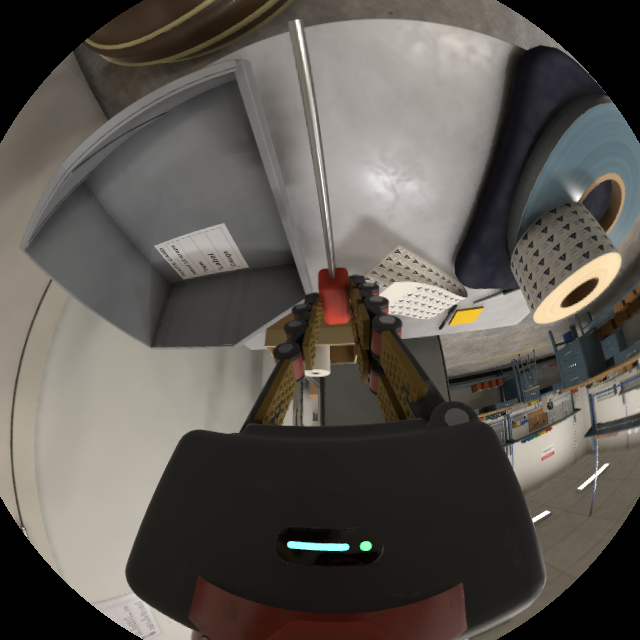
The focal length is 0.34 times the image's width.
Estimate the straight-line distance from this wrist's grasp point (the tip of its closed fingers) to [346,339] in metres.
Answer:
0.263

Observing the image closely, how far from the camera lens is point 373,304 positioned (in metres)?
0.119

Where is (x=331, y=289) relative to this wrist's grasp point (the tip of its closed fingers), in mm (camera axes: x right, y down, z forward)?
(-4, -16, -8)

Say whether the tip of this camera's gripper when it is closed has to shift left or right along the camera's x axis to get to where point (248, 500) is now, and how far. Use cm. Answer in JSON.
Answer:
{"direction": "left", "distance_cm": 2.7}

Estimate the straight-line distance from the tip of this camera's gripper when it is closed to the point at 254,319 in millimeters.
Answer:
180

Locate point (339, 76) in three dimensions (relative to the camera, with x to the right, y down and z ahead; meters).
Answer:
(0.018, -0.225, 0.112)

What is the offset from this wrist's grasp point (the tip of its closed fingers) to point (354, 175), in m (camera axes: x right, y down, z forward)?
(0.028, -0.163, 0.050)

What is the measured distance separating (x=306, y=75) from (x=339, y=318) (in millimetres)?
180

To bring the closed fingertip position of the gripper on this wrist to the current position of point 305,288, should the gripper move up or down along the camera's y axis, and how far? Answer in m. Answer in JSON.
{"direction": "up", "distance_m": 0.037}

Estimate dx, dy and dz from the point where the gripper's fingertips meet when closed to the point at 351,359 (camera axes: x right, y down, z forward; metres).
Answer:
(0.067, 0.105, 0.372)

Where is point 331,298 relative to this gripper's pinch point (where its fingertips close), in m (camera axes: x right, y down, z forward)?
(-0.003, -0.010, 0.002)

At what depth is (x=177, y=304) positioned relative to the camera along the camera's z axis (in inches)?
13.92

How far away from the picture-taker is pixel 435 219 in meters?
0.265

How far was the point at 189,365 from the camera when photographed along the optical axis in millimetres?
762

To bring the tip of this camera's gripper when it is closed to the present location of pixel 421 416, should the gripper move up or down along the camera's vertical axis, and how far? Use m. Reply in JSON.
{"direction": "down", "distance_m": 0.037}

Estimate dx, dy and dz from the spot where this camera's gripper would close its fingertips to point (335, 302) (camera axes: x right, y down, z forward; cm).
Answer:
(0.0, -0.7, 0.7)

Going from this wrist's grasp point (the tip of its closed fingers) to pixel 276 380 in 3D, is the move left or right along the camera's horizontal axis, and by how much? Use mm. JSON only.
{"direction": "left", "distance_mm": 31}

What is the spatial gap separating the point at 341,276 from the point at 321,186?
76 mm

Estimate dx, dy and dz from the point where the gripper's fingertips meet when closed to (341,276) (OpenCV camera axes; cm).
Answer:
(0.4, -2.6, -0.7)

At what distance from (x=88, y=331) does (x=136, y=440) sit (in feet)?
1.150
